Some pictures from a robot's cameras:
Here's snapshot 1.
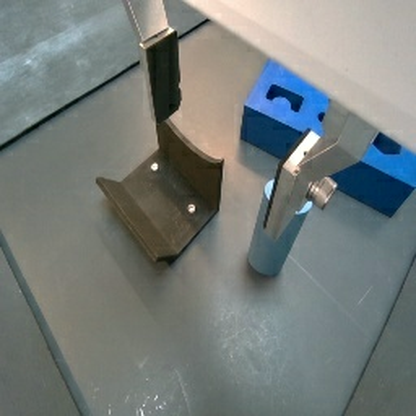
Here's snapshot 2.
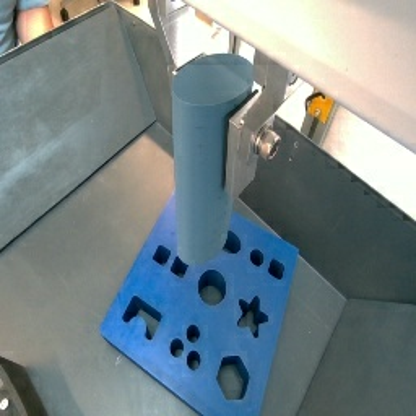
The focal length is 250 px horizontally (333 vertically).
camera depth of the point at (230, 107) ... 112 mm
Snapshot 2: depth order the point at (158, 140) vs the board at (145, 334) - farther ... The point at (158, 140)
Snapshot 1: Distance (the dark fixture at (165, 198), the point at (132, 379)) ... 164 mm
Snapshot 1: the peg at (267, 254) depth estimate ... 272 mm
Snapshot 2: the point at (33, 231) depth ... 469 mm
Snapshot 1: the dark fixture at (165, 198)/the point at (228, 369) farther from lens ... The dark fixture at (165, 198)
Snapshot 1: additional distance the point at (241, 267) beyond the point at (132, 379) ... 54 mm
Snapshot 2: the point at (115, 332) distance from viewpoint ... 351 mm
